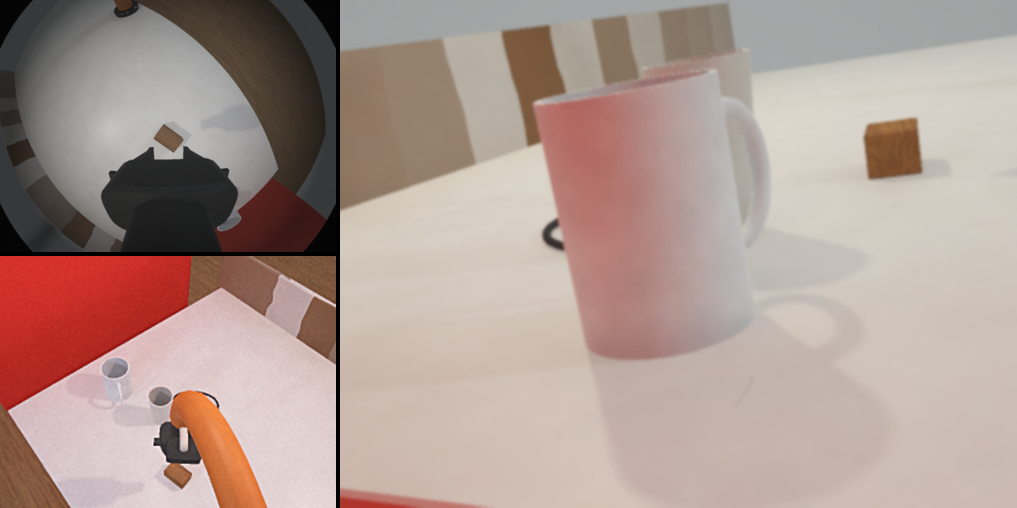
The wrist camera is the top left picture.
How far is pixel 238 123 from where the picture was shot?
0.298 m

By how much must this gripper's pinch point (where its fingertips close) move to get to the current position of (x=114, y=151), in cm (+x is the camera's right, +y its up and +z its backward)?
(-15.8, -3.6, -14.2)

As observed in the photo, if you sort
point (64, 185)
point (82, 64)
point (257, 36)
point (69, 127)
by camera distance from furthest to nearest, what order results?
point (257, 36)
point (64, 185)
point (69, 127)
point (82, 64)

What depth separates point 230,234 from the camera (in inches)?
14.70

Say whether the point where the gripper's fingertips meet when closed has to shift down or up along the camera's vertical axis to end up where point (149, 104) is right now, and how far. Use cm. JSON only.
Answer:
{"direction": "up", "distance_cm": 9.6}

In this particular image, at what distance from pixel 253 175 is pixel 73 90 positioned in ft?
2.371

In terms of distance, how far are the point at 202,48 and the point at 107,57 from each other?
28.2cm

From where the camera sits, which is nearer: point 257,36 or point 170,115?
point 170,115

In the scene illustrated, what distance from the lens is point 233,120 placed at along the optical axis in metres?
0.298

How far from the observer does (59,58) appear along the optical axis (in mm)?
259

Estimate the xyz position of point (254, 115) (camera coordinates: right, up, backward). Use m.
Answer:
(0.277, 0.033, -0.295)

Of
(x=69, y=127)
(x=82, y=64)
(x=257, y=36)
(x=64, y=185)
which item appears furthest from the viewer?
(x=257, y=36)

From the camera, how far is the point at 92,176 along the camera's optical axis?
12.69 inches

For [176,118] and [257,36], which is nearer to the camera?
[176,118]

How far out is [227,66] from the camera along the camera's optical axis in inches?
44.22

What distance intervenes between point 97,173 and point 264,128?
1850mm

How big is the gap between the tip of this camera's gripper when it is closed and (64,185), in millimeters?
570

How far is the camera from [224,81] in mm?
282

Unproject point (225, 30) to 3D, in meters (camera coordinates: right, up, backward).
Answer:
(0.794, 1.303, -1.045)

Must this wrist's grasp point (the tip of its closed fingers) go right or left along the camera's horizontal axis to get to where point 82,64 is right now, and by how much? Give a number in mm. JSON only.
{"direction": "left", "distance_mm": 285}

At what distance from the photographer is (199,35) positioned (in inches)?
42.09

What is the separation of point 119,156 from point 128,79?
0.719 feet

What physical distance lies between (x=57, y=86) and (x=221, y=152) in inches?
24.68

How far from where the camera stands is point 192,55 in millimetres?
272

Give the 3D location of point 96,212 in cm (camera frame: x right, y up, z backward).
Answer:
(-33.4, -40.5, -35.2)

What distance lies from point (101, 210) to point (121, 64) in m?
0.574
